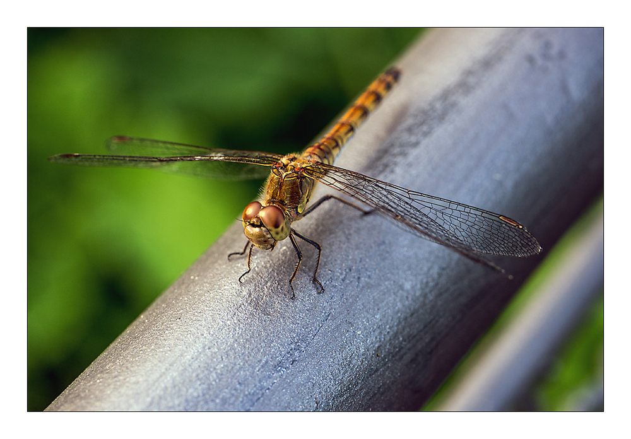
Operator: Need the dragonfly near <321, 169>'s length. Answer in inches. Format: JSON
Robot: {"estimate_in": 2}
